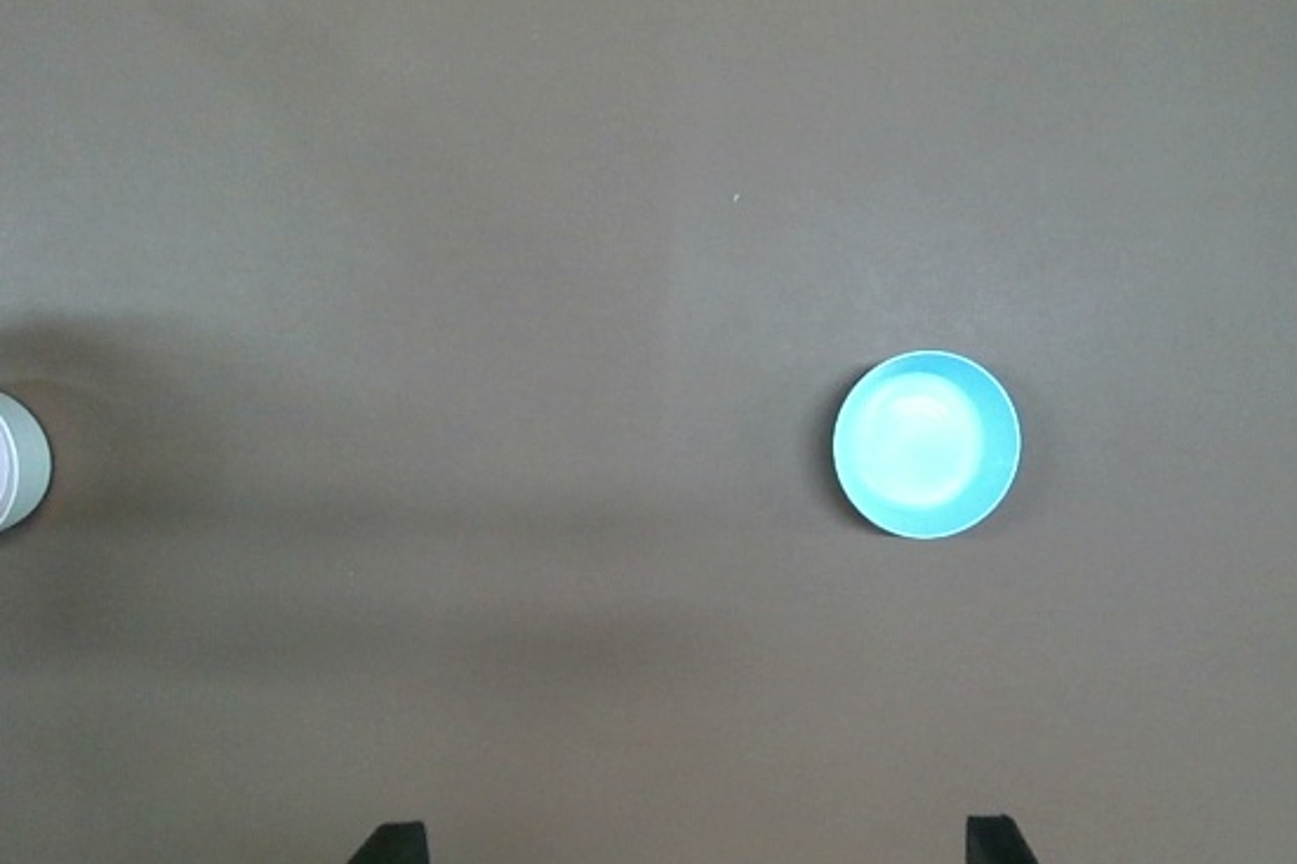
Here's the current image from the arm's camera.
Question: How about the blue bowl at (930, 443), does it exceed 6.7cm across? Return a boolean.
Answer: True

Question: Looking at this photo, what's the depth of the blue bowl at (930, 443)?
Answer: Looks like 62.5cm.

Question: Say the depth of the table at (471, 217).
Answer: I'd say 60.6cm.

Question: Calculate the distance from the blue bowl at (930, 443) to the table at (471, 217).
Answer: Around 34.4cm, point to point.

